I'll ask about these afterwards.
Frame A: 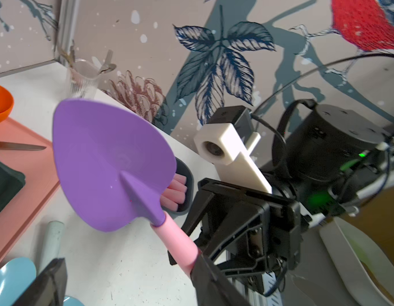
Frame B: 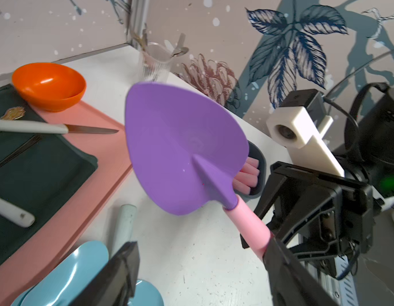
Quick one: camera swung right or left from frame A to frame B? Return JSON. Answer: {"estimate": "left"}
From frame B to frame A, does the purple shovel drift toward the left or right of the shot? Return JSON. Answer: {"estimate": "left"}
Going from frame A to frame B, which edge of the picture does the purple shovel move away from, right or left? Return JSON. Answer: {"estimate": "left"}
